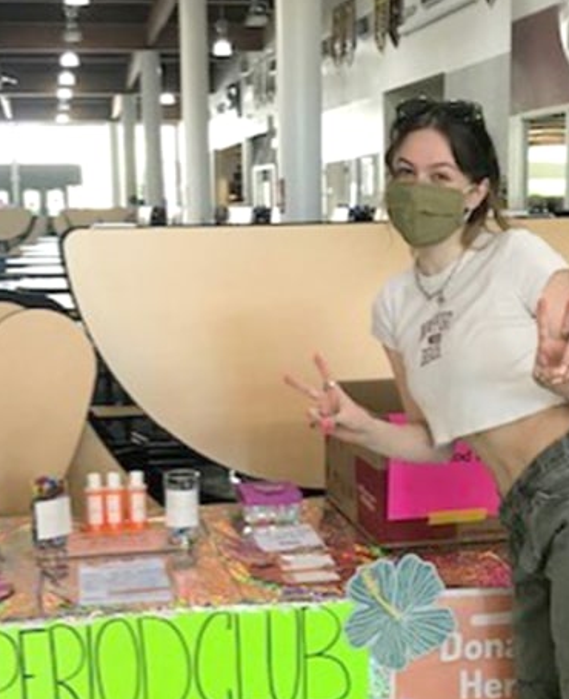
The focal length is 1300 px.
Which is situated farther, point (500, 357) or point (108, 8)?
point (108, 8)

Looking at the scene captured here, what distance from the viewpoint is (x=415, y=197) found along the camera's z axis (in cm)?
190

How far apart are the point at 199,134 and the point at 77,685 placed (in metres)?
13.4

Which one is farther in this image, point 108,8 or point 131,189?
point 131,189

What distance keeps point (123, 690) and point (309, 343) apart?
1.22 meters

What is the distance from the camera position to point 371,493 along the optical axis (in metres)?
2.29

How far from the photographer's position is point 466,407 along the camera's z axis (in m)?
1.89

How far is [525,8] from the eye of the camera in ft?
27.7

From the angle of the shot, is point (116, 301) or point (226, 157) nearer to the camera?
point (116, 301)

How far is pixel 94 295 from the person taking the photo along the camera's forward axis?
9.37 ft

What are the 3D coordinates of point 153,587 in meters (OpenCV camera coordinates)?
(-0.20, 0.37, 1.98)

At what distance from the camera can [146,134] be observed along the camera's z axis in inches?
894

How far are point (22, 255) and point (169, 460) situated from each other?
33.0 ft

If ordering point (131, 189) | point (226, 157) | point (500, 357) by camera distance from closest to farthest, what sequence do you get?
point (500, 357)
point (226, 157)
point (131, 189)

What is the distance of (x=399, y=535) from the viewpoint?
7.31 feet

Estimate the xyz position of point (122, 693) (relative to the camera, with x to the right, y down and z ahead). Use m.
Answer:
(-0.24, 0.51, 1.86)

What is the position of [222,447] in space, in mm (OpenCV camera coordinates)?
(-139, 220, 2885)

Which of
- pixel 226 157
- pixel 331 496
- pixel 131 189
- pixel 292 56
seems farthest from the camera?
pixel 131 189

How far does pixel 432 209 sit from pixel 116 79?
26.2 metres

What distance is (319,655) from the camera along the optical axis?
6.29 feet

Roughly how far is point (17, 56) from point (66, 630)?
22.5 m

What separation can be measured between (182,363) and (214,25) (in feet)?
51.7

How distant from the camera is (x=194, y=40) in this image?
13644 millimetres
